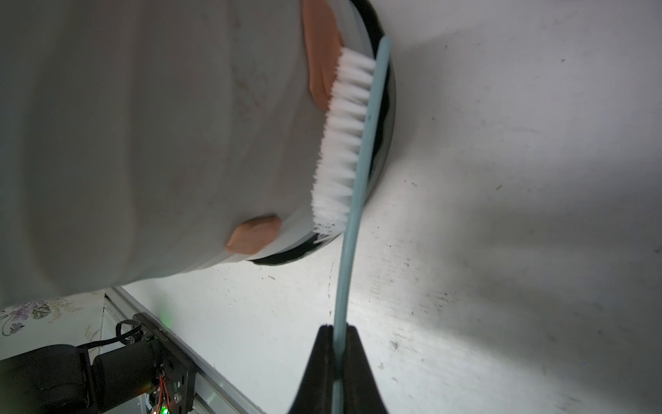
dried mud pixel: (323, 61)
distance camera to the white bristles (centimeters): 9
